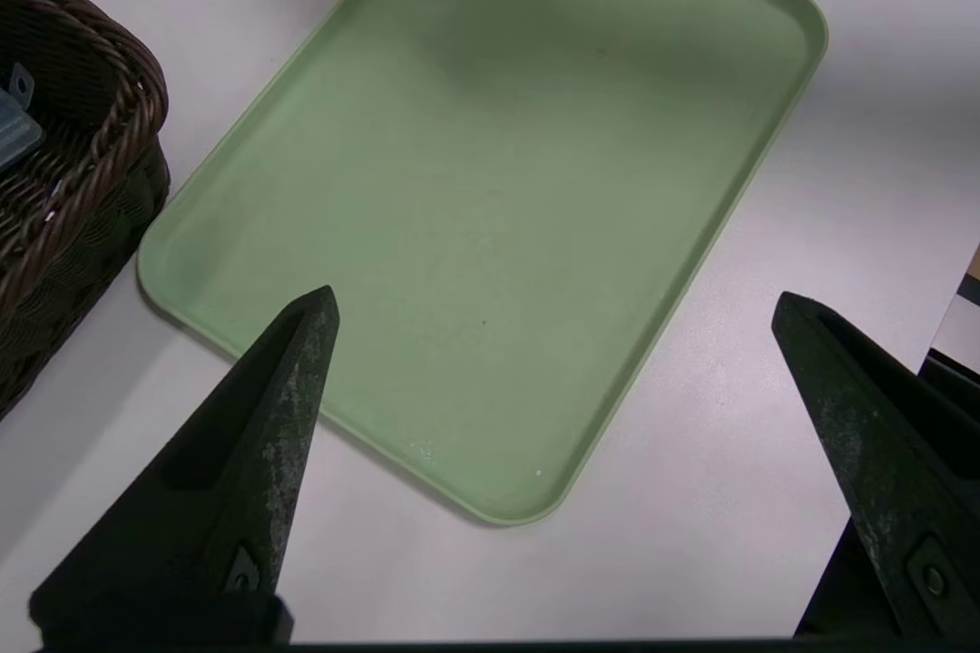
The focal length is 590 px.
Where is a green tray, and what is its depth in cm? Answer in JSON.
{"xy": [483, 166], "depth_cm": 34.8}
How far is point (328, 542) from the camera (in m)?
0.302
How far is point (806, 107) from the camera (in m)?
0.370
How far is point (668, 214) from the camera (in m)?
0.347
